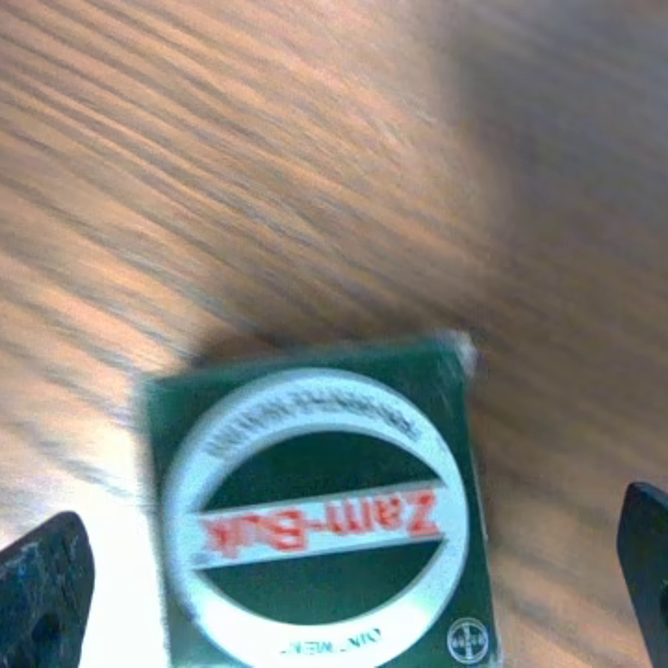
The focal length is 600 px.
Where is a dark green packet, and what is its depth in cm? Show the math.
Pixel: (323, 537)
Opposite edges: (160, 527), (478, 498)
Span in pixels = √((478 - 160)² + (527 - 498)²) = 319 px
Actual span ≈ 5.8 cm
Distance = focal length × actual span / span in pixels = 600 × 5.8 / 319 = 10.9 cm
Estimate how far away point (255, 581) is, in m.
0.11
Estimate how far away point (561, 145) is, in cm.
14.6
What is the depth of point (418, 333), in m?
0.14
